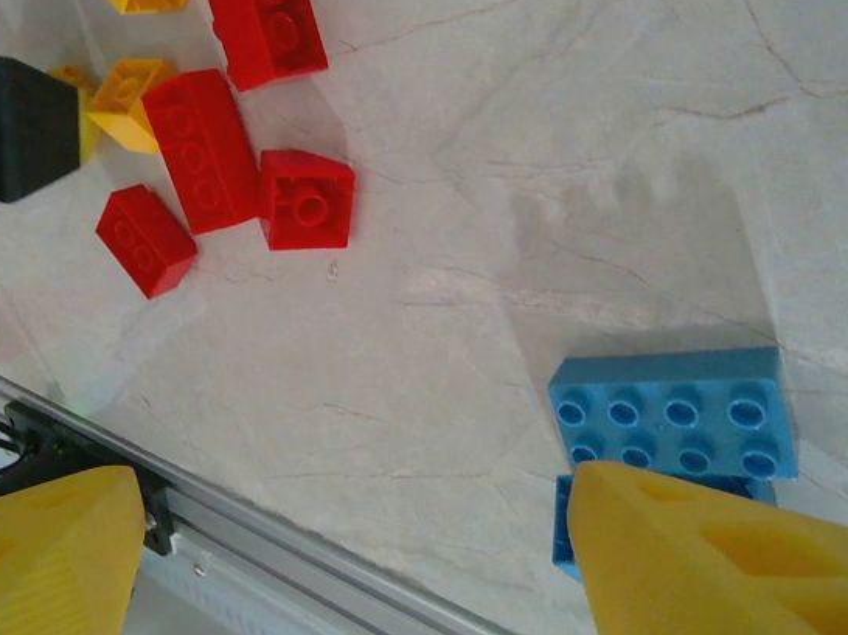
Suppose the blue bricks located at 670,412 were placed in the aluminium rail located at 320,576's spot. Would it appear smaller in the camera image than it does now? Answer: yes
If you cut the photo in half but wanted to keep the red bricks located at 204,148, which half would you throw away, right or left? Answer: right
Which way would a fan aimed from the blue bricks located at 670,412 at the red bricks located at 204,148 push the air, left or right as seen by the camera? Answer: left
Looking from the camera, where would a wedge on the aluminium rail located at 320,576 stop it from drifting sideways into the blue bricks located at 670,412, right or left? Answer: right
Sorting the red bricks located at 204,148 and the blue bricks located at 670,412 by pixel row counted from the top, smallest first, which ends up first in the list: the red bricks located at 204,148 or the blue bricks located at 670,412? Answer: the red bricks
